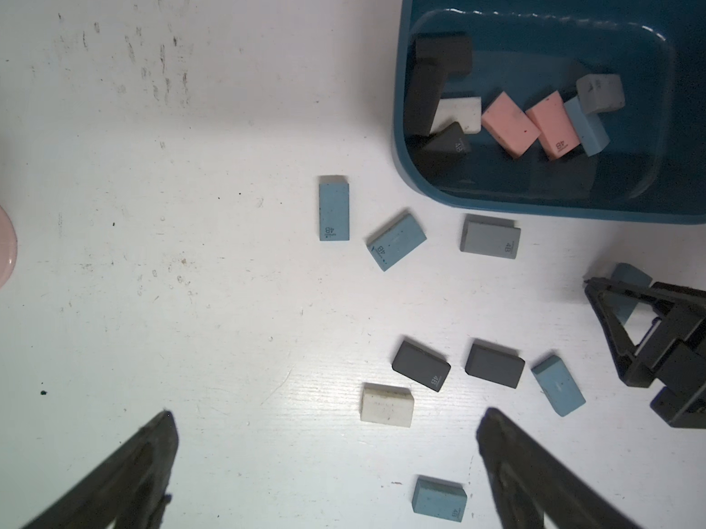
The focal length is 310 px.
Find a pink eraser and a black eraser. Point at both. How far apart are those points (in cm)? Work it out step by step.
Pink eraser: at (508, 123), depth ≈ 24.2 cm
Black eraser: at (423, 367), depth ≈ 26.3 cm
Offset across the image ≈ 19.8 cm
Depth offset = 26.3 - 24.2 = 2.1 cm
Straight-line distance = sqrt(offset across the image^2 + depth offset^2) = sqrt(19.8^2 + 2.1^2) = 19.9 cm
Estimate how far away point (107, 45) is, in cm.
24.8
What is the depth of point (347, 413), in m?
0.275
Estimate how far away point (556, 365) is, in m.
0.262
